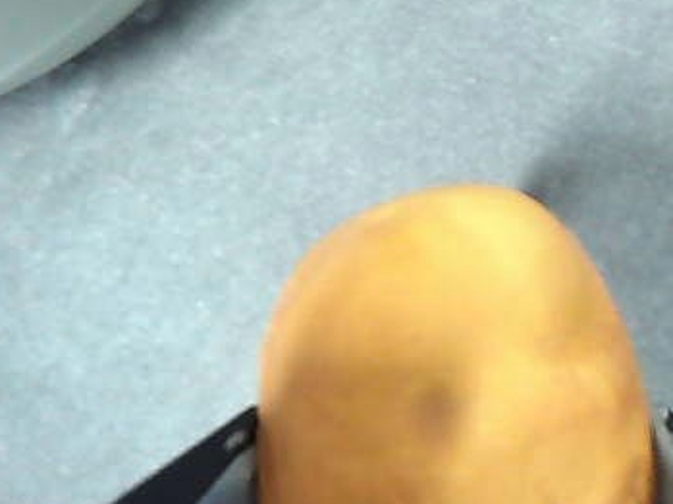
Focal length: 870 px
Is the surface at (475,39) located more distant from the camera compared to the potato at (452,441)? Yes
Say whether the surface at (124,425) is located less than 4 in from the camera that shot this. No
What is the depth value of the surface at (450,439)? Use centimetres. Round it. 10 cm
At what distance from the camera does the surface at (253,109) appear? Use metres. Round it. 0.22 m
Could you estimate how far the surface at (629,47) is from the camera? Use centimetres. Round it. 20 cm
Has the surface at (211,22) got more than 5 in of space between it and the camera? Yes
